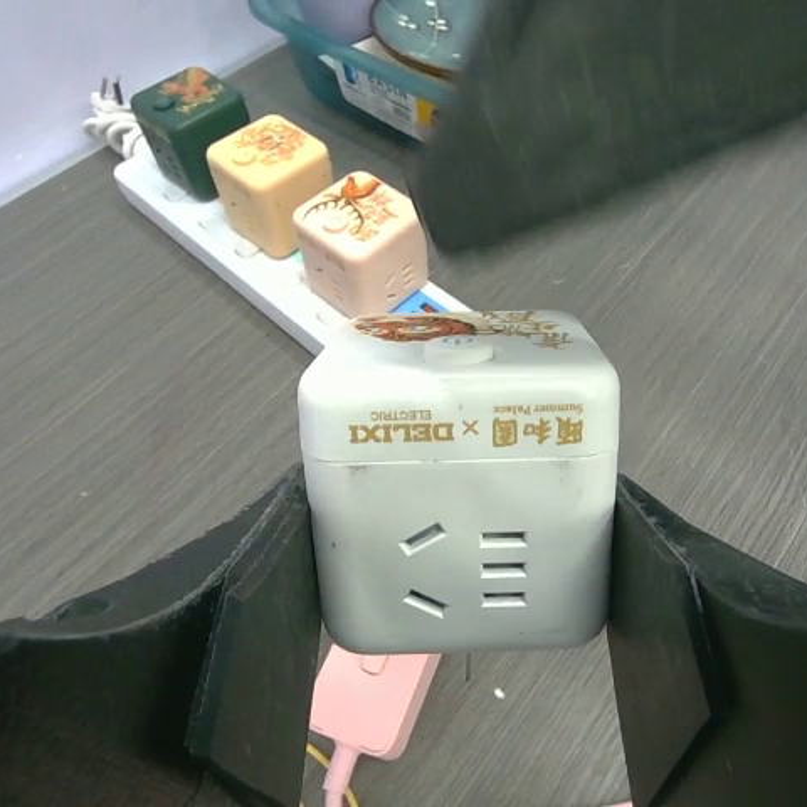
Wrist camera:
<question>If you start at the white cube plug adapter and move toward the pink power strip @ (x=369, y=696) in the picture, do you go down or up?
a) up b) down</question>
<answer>b)</answer>
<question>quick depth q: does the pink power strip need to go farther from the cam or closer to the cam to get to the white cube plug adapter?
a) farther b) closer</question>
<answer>b)</answer>
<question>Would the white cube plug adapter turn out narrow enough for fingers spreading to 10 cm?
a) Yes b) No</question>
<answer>a)</answer>
